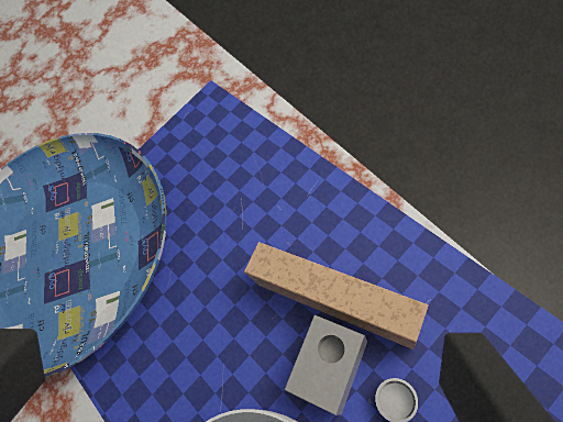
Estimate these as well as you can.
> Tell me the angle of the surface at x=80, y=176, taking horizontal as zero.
22°
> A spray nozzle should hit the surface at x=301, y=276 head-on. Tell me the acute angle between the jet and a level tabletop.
90°
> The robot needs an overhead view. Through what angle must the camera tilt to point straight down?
28°
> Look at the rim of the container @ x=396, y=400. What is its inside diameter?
28 mm
